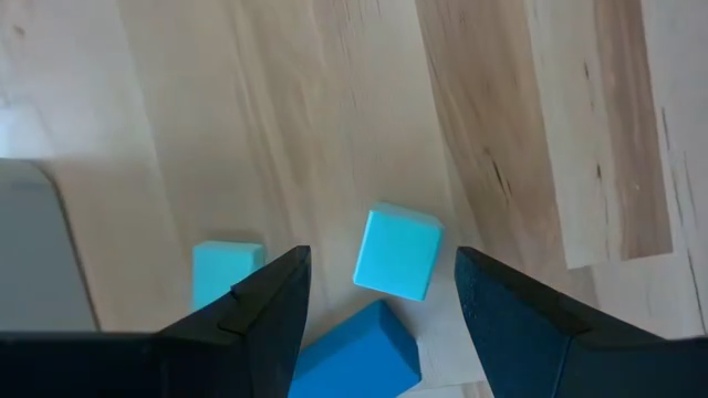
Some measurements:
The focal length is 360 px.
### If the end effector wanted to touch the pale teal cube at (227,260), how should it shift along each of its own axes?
0.068 m left, 0.023 m down, 0.044 m forward.

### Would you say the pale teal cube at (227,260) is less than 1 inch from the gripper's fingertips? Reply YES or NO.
NO.

